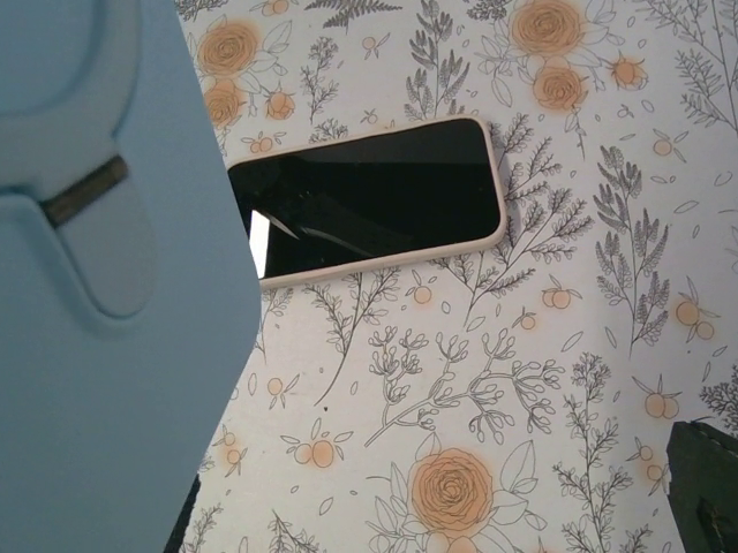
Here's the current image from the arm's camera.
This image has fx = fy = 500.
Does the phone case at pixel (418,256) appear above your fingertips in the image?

Yes

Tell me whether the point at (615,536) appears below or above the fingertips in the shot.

Below

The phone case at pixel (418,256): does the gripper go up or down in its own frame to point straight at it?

Down

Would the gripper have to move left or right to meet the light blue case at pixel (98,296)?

Left

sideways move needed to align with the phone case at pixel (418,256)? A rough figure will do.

Left by 1 centimetre

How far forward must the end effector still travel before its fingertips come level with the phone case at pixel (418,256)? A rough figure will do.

Approx. 17 centimetres

